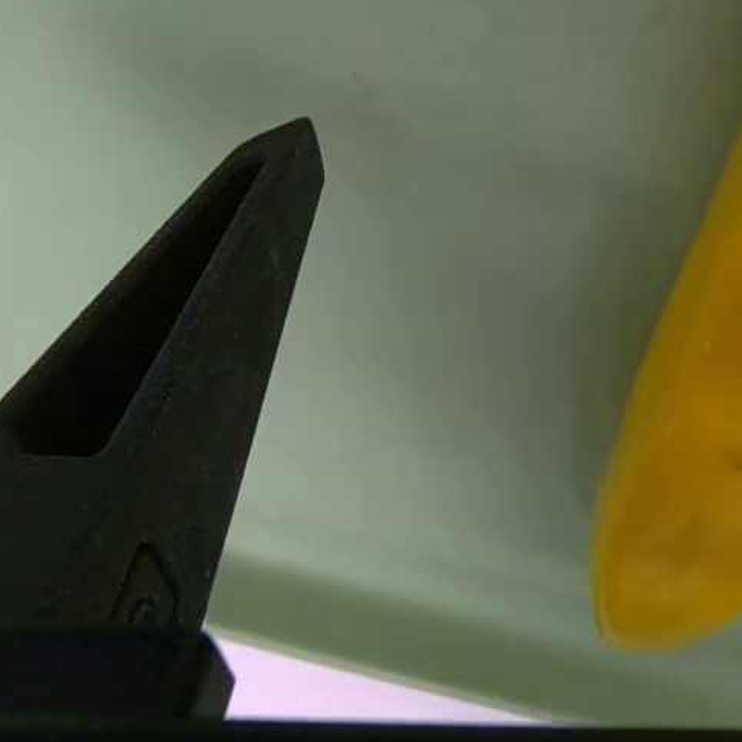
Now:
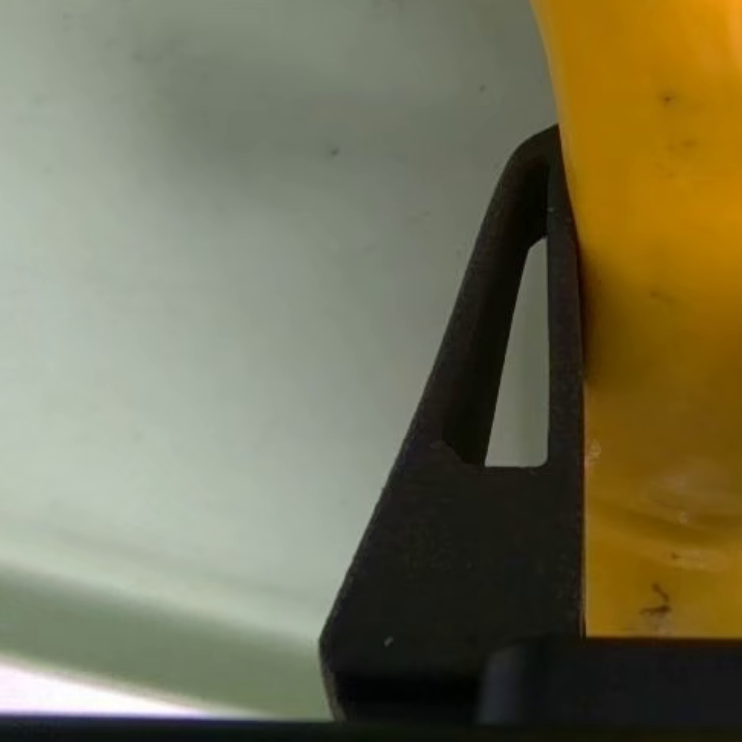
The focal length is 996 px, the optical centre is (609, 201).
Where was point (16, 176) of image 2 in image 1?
[66, 112]
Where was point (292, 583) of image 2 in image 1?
[314, 519]
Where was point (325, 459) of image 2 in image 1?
[350, 395]
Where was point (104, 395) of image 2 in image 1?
hidden
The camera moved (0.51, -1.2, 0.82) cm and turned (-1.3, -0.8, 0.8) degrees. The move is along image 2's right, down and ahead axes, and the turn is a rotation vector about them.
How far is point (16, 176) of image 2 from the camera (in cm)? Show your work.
Same point in image 1: (66, 112)
Lens distortion: small
With the camera's turn undone = (66, 112) rotated by (1.3, 0.8, -0.8) degrees = (81, 97)
Disparity in y = 97 − 176 = -79 px
Pixels from centre = 97 − 201 = -104 px
Depth = (focal length × move down − pixels from centre × move ahead) / disparity = (996 × (-1.2) − (-104) × 0.82) / (-79) = (-1195.2 − (-85.28)) / (-79) = -1109.92 / (-79) = 14.0 cm
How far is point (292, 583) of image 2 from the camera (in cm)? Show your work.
Same point in image 1: (314, 519)
Lens distortion: small
With the camera's turn undone = (314, 519) rotated by (1.3, 0.8, -0.8) degrees = (335, 497)
Disparity in y = 497 − 583 = -86 px
Pixels from centre = 497 − 201 = 296 px
Depth = (focal length × move down − pixels from centre × move ahead) / disparity = (996 × (-1.2) − 296 × 0.82) / (-86) = (-1195.2 − 242.72) / (-86) = -1437.92 / (-86) = 16.7 cm
